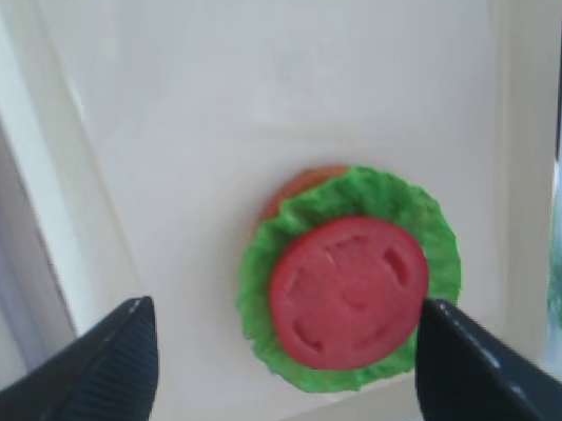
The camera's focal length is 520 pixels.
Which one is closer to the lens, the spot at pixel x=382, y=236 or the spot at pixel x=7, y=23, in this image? the spot at pixel x=7, y=23
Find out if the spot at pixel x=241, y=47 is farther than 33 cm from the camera no
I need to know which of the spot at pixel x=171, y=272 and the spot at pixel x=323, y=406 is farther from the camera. the spot at pixel x=323, y=406
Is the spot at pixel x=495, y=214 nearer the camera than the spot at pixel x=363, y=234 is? no
